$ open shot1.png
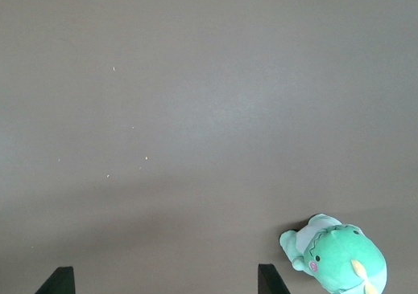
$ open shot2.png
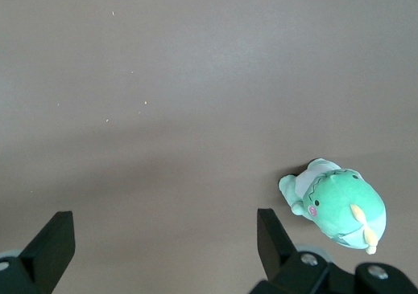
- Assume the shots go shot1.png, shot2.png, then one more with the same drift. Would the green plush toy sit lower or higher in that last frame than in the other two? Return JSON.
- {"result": "higher"}
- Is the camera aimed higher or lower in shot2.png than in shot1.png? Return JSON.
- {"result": "lower"}
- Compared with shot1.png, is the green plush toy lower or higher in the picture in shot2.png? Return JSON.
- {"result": "higher"}
